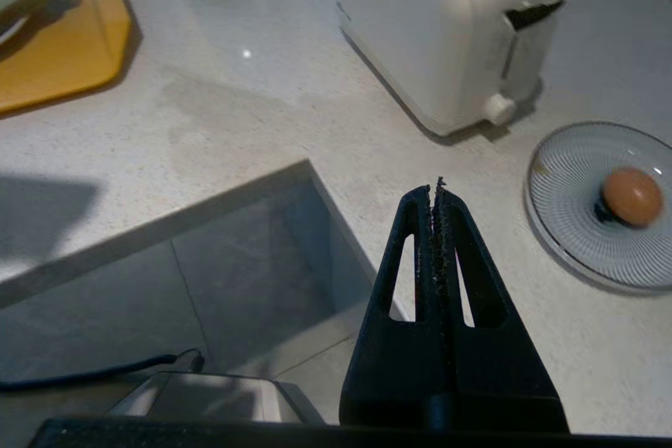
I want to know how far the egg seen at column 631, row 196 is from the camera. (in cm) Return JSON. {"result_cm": 36.0}
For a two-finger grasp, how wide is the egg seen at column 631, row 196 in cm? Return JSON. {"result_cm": 5.6}
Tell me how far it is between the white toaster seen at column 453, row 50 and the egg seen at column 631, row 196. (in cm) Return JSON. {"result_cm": 20.5}
